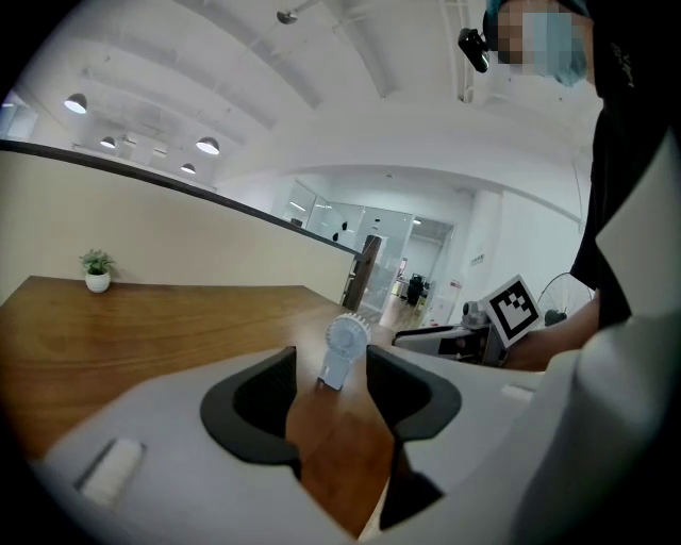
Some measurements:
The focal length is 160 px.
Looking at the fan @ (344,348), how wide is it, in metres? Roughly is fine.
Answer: Around 0.06 m
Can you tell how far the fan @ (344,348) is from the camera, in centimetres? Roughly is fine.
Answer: Around 23 cm
